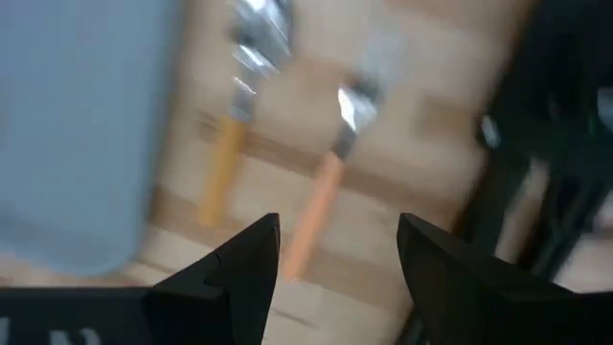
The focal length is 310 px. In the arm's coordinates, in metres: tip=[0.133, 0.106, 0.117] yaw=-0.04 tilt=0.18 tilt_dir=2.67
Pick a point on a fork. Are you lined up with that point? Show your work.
Fork: at (329, 172)
Where the gripper would land: (351, 149)
Gap right in the image ≈ -0.015 m
Gap up in the image ≈ -0.019 m
Image right, in the arm's axes = (cos(yaw), sin(yaw)) = (cos(-0.04), sin(-0.04)) = (0.999, -0.040)
Image up, in the arm's axes = (-sin(yaw), cos(yaw)) = (0.040, 0.999)
Move = gap right × image right + gap up × image up = -0.015 × (0.999, -0.040) + (-0.019) × (0.040, 0.999) = (-0.016, -0.018) m
New position = tip + move = (0.133, 0.106) + (-0.016, -0.018) = (0.117, 0.088) m
Distance to move = √((-0.016)² + (-0.018)²) = 0.024 m
Lined up (within 0.02 m)? 0.024 ≥ 0.02, so no
